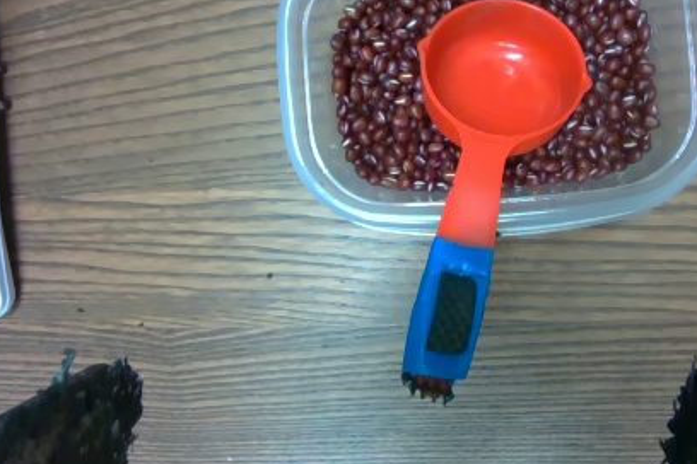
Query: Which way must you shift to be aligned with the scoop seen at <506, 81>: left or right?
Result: right
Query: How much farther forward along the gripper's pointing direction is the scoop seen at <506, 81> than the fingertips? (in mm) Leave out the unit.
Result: 158
